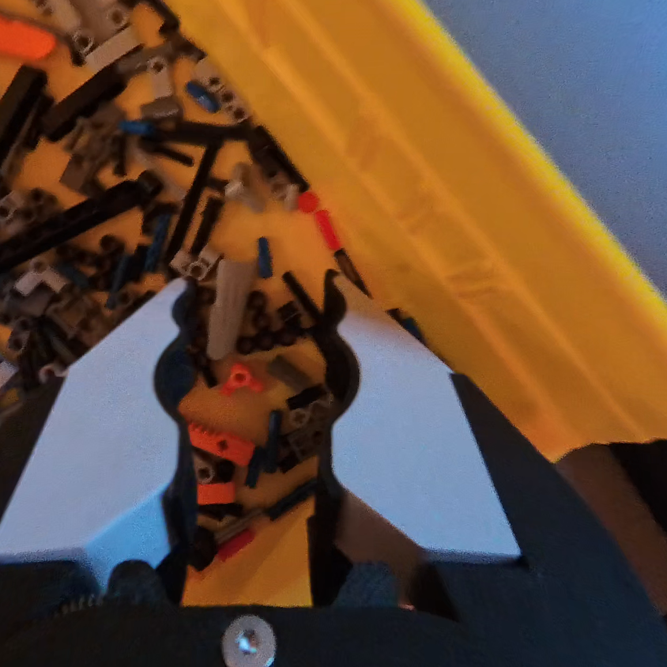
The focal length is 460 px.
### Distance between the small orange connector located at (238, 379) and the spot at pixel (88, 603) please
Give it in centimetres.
around 11.7 cm

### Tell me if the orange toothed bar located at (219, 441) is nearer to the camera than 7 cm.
no

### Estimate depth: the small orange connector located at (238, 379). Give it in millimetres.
around 177 mm

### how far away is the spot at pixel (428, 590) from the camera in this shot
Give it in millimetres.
around 66 mm

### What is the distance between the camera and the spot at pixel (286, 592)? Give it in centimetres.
around 13.8 cm

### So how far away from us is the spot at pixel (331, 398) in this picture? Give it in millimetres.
around 180 mm

